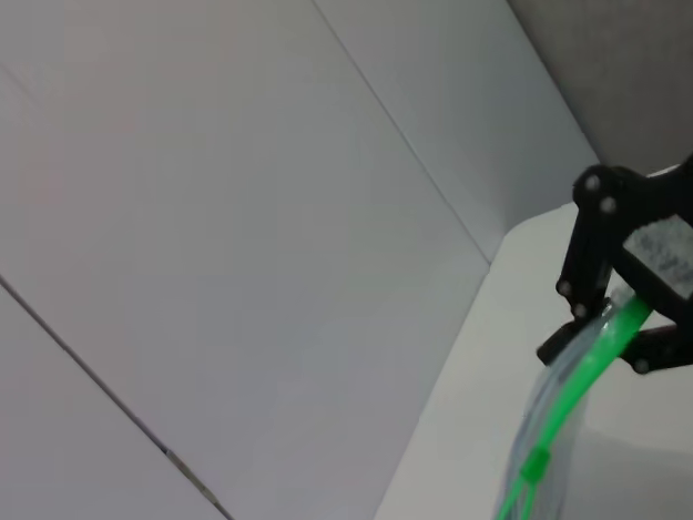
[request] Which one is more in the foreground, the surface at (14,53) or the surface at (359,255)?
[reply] surface at (14,53)
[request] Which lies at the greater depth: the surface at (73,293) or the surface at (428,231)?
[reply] surface at (428,231)
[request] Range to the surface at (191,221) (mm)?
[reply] 422
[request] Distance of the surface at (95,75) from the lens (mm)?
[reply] 391
